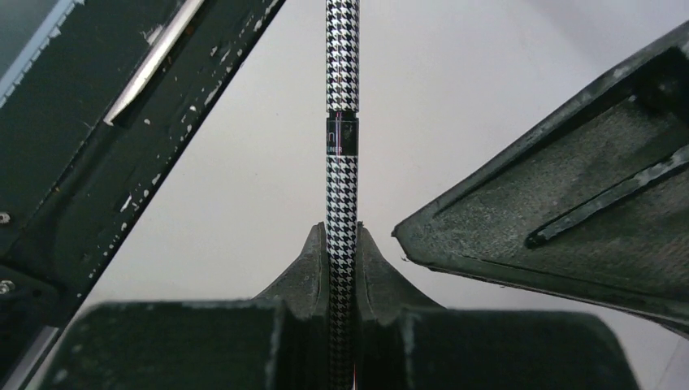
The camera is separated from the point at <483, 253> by 9.1 cm.
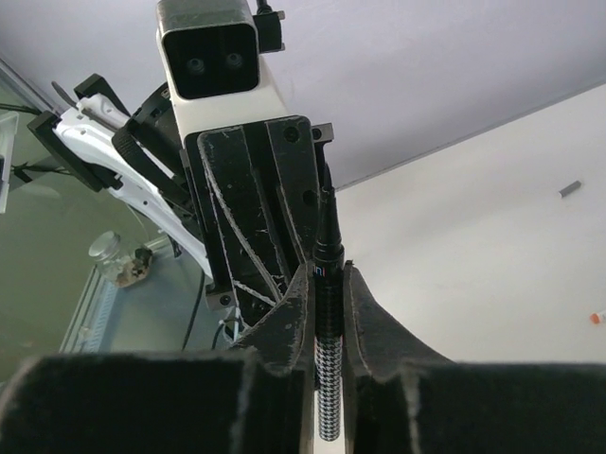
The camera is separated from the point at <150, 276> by 95.9 cm.
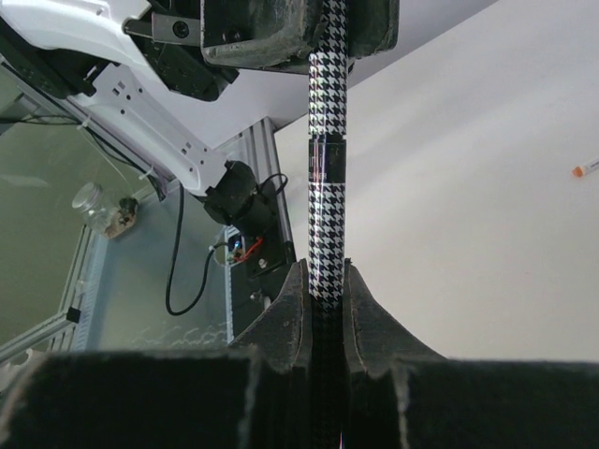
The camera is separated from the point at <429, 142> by 61.1 cm.
